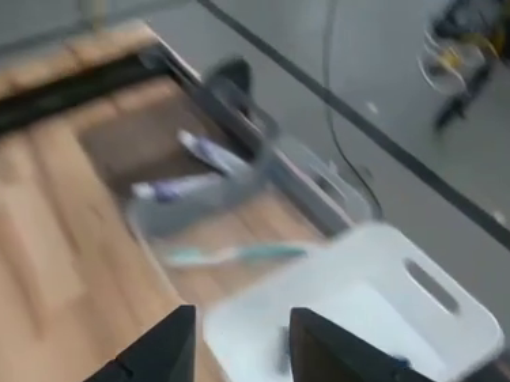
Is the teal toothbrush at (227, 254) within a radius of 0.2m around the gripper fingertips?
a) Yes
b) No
b) No
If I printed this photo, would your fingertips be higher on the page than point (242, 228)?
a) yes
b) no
b) no
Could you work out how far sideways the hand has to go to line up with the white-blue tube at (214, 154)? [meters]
0.006m to the left
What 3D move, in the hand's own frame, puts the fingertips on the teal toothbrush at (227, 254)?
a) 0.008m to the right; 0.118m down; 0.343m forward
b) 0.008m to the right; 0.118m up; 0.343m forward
a) 0.008m to the right; 0.118m down; 0.343m forward
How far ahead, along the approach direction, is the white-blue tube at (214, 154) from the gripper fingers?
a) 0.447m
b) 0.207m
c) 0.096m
a) 0.447m
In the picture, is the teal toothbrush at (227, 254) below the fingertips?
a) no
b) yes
a) no
